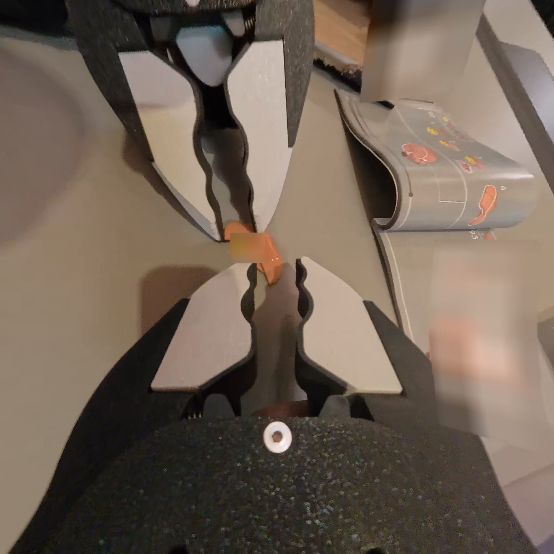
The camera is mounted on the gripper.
In the real scene, pixel (61,135) and pixel (420,149) are separated by 10 inches, point to point.
Between pixel (127,119) and pixel (420,149), the object deeper in the scene is pixel (420,149).
The distance of pixel (52,123) from pixel (183,162) is about 5 inches.
Going straight from pixel (127,119) to pixel (52,187) covers 3 inches.
